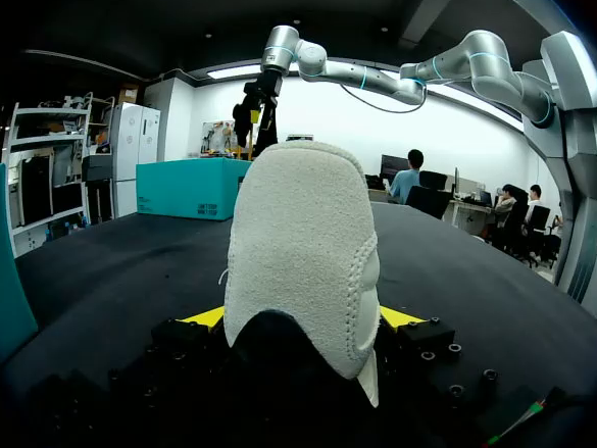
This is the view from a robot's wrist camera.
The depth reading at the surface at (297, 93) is 2.94 m.
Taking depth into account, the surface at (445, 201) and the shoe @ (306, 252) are 2.09 m apart.
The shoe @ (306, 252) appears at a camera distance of 0.07 m.
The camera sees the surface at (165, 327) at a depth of 0.06 m.
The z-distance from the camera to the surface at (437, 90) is 2.37 m.
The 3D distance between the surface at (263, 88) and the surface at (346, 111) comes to 2.79 m.
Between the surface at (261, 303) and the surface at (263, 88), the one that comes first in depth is the surface at (261, 303).
